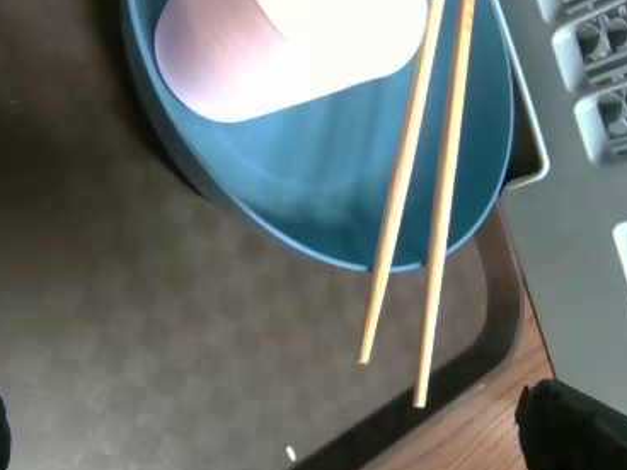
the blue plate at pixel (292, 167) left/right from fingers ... 15 mm right
